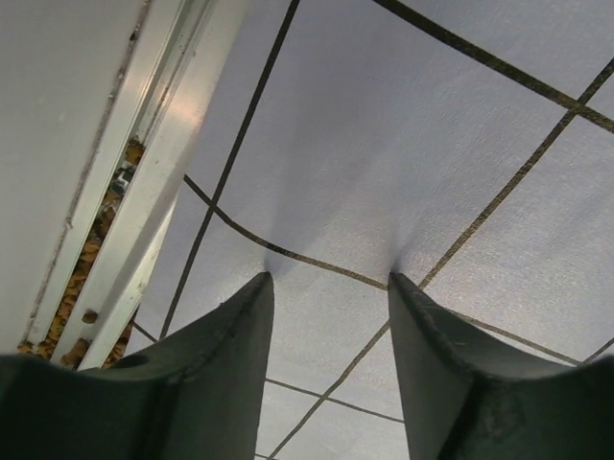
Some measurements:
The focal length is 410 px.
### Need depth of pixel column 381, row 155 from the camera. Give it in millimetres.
119mm

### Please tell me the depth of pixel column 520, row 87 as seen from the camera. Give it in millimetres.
101mm

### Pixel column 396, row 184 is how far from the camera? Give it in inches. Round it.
5in

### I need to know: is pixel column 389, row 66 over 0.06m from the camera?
yes

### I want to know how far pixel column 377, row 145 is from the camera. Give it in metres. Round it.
0.12m

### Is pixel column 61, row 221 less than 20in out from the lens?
yes

